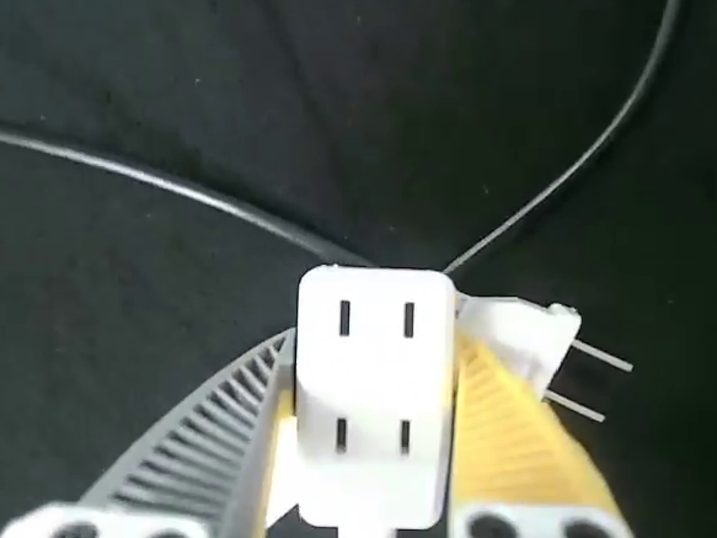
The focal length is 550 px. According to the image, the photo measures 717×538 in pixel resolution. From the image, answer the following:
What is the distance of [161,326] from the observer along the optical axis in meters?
0.151

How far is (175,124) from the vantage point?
142 millimetres

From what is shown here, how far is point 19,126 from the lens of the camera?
150mm

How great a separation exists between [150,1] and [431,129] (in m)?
0.076

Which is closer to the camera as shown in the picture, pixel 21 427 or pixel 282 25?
pixel 282 25

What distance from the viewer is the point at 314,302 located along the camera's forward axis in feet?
0.374

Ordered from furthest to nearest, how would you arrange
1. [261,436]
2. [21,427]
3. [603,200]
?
[21,427] → [603,200] → [261,436]

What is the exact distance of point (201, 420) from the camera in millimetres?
100

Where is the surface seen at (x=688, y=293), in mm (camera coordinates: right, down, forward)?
(77, 6, 131)

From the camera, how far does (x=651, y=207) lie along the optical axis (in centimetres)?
12.9

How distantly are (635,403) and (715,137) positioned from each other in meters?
0.064

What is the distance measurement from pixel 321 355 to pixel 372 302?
0.015 m

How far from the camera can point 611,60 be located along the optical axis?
0.404 feet

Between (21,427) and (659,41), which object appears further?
(21,427)

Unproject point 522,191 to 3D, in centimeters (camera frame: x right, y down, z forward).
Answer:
(3.9, -1.8, 13.3)

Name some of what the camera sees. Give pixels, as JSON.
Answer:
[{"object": "white outlet block", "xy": [373, 389]}, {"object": "white two-prong plug", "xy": [535, 345]}]

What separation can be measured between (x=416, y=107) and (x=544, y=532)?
94mm

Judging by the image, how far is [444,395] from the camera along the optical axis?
11.4 centimetres
